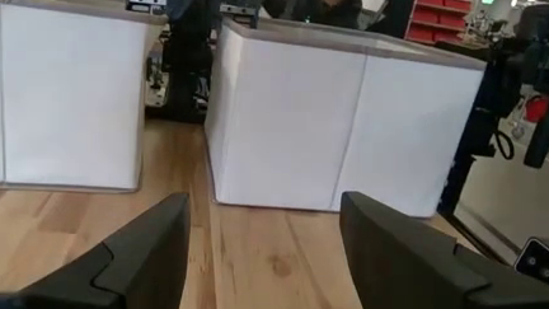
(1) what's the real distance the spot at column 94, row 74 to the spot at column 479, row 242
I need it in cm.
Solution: 49.2 cm
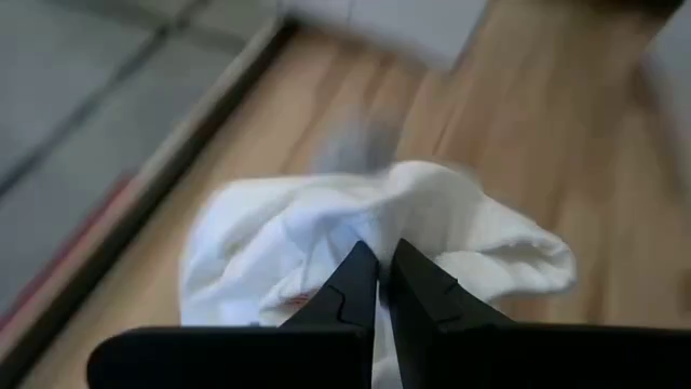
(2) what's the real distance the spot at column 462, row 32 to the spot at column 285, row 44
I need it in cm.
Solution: 22.1 cm
